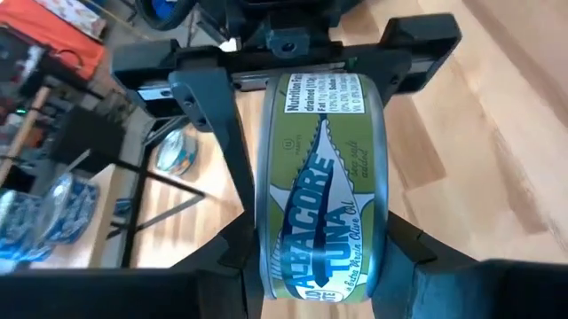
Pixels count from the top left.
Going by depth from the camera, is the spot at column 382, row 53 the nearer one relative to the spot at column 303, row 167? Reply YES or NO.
NO
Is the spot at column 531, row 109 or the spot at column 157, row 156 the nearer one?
the spot at column 531, row 109
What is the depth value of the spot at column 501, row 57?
~26 centimeters
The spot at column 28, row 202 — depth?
~39 centimeters
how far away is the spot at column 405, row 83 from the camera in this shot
~17 centimeters
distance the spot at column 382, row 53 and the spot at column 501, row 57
~20 centimeters
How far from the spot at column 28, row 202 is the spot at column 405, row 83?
~48 centimeters
